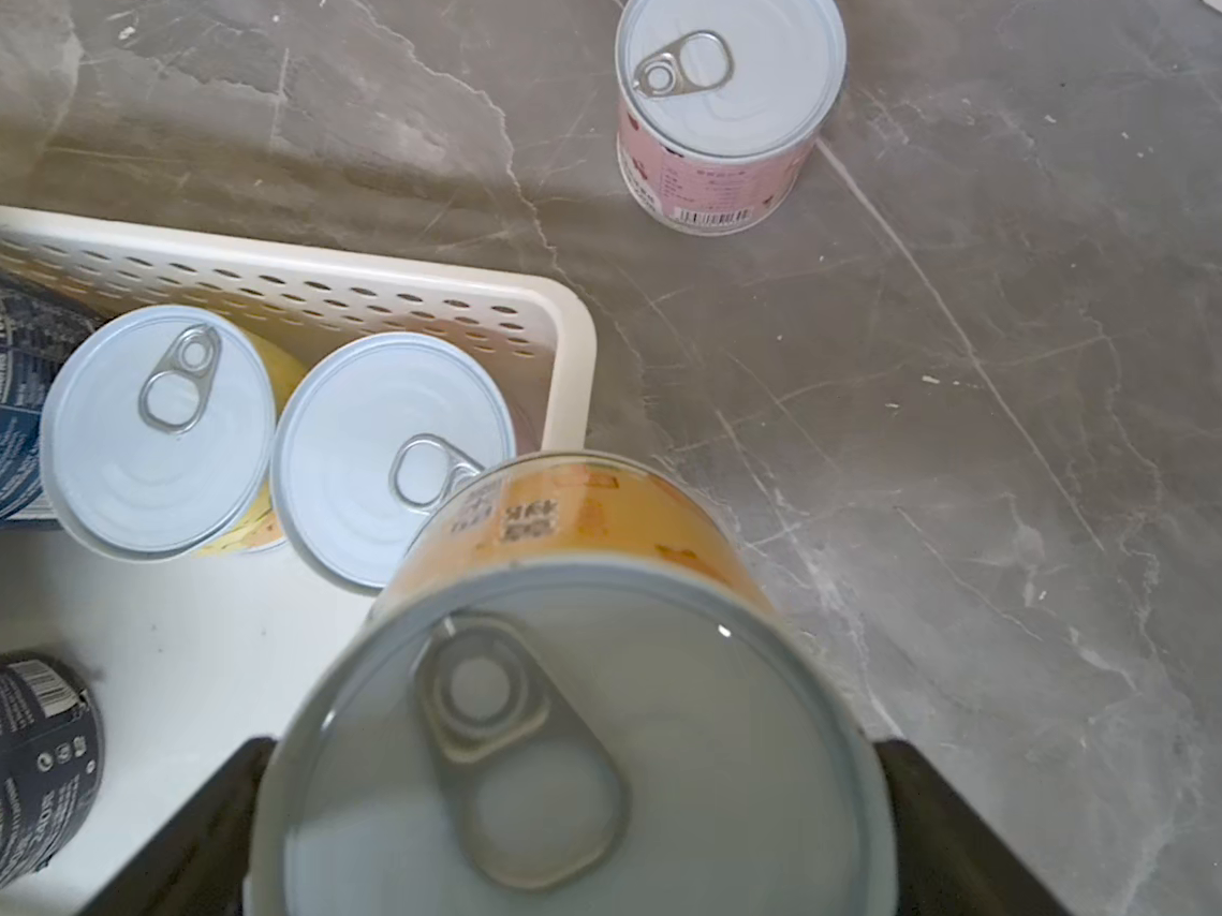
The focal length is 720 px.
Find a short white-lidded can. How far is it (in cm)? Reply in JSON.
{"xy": [396, 426], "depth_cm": 22.3}
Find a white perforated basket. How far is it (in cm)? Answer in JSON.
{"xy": [310, 296], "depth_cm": 23.1}
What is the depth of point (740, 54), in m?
0.24
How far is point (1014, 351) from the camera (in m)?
0.28
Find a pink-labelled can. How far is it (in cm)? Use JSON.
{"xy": [732, 24], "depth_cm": 24.5}
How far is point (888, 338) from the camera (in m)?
0.28
